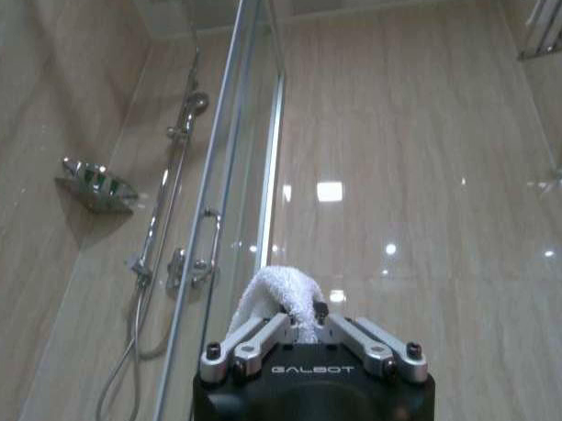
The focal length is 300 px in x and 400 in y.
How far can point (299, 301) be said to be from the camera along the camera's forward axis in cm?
19.5

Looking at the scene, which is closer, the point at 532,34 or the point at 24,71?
the point at 532,34

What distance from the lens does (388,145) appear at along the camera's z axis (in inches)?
50.68

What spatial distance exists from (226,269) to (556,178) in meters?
1.226

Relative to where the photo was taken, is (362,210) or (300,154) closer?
(362,210)

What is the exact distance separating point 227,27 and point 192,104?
461mm

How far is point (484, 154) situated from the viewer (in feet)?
3.879

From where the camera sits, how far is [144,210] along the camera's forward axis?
1.398 meters

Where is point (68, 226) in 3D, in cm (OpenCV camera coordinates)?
(-92.5, 5.1, 131.3)

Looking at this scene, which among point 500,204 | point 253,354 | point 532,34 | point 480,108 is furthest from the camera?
point 480,108

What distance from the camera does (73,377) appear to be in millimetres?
1135

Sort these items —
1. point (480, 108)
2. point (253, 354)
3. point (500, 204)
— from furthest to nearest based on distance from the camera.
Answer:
point (480, 108), point (500, 204), point (253, 354)

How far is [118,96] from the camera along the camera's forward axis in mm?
1590

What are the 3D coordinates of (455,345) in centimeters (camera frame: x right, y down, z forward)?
(56.5, 32.6, 94.5)

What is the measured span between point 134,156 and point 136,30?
0.614 m

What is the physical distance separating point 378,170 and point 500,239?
18.68 inches

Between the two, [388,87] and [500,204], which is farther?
[388,87]

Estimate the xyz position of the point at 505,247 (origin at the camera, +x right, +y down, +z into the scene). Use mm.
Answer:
(793, 97, 1030)

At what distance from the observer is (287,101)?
1.498m

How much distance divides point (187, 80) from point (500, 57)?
1.567 m

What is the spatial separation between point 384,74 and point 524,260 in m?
0.839

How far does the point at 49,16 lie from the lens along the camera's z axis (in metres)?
1.244

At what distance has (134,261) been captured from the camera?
116.0cm
